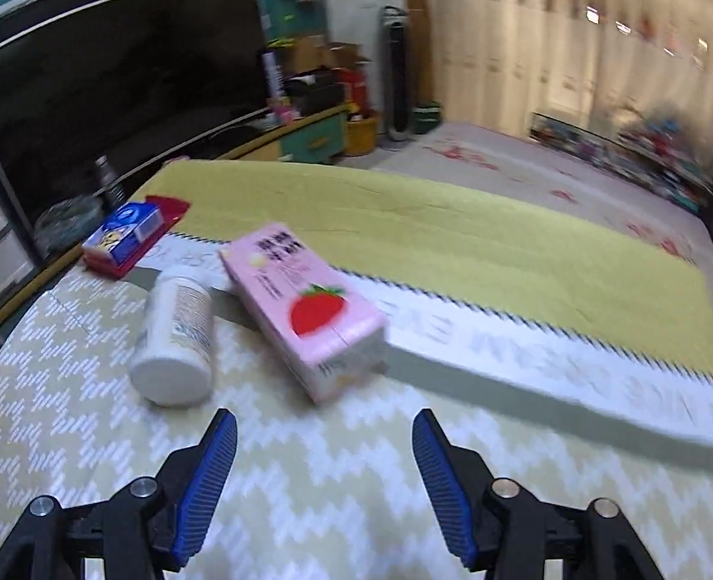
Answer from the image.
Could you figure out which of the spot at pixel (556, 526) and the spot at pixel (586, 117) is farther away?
the spot at pixel (586, 117)

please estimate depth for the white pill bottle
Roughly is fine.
7 in

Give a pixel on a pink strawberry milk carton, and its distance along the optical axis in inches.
(304, 308), 8 in

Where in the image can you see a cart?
I can't answer that: there isn't a cart in the photo.

